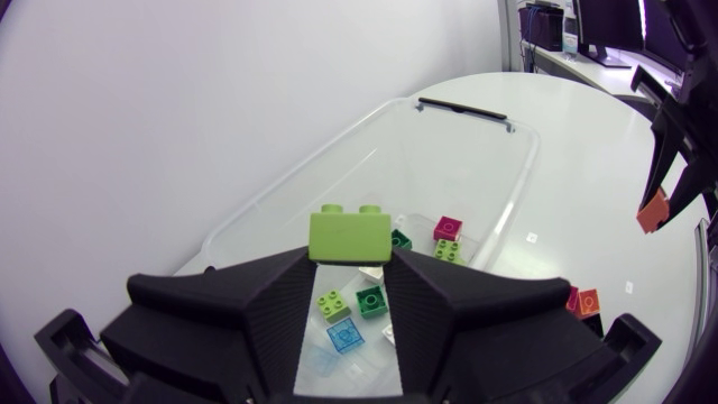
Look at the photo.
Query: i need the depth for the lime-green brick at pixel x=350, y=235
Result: Its depth is about 9.3 cm.
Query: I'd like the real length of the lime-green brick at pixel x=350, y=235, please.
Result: It measures roughly 3.0 cm.
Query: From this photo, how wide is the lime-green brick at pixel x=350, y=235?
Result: Around 1.9 cm, I'd say.
